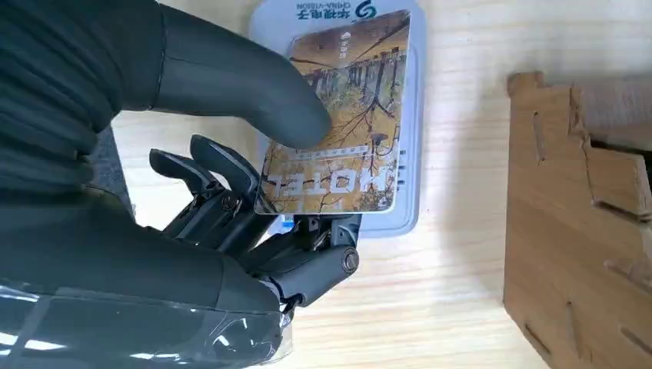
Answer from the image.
Guess how far the grey-white sensor at 415,154 is from the lens. (Unit: cm) A rough figure will do. 20 cm
How far into the scene is the spot at 402,274, counting from the camera? (Unit: cm) A rough figure will do. 22 cm
Compared with the spot at 427,58, is the spot at 370,247 farther from the camera? (yes/no) Yes
Find which of the spot at 561,147 and the spot at 496,244 lies farther from the camera. The spot at 496,244
